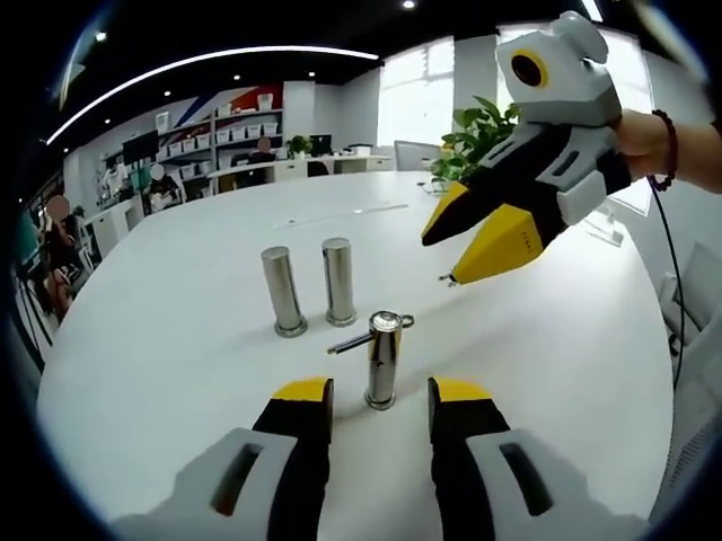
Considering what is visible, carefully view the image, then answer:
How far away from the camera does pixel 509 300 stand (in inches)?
8.50

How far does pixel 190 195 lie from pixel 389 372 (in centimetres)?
545.4

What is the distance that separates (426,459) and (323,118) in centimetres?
607.8

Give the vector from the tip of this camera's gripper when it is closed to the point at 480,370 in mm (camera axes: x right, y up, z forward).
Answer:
(68, -8, 29)

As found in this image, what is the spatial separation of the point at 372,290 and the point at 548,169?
7.02 inches

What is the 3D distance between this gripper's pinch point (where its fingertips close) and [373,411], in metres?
0.021

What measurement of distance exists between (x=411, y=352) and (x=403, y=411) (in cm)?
4.8

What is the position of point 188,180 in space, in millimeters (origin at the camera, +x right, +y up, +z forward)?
(-3809, 1905, 3481)

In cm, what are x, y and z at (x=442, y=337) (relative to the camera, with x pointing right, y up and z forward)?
(5.1, -4.8, 17.3)

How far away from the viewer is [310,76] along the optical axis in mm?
3909

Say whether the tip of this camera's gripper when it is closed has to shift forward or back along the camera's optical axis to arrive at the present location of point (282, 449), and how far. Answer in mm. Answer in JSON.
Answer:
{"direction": "back", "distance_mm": 63}

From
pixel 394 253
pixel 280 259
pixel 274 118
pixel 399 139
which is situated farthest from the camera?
pixel 274 118

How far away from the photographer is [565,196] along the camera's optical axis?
0.267ft

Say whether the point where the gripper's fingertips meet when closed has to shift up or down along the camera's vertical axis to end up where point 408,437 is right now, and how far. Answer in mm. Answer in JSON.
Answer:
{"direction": "down", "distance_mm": 29}

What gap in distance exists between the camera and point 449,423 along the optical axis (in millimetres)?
72

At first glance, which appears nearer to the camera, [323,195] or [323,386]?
[323,386]

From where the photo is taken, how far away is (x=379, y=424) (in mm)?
113

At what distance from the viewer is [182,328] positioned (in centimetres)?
15.9

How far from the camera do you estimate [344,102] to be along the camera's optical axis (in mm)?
4646

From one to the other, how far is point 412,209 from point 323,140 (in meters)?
3.564

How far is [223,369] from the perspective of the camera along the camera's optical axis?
0.133 metres

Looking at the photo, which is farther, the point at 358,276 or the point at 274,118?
the point at 274,118

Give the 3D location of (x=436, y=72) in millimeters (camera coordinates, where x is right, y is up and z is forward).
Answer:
(874, 2934, 2468)

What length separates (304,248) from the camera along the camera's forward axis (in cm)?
30.5

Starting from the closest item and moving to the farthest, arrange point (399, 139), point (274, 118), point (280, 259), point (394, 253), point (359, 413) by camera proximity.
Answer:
point (359, 413)
point (280, 259)
point (394, 253)
point (399, 139)
point (274, 118)

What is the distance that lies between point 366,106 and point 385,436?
5291 mm

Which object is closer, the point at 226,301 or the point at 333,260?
the point at 333,260
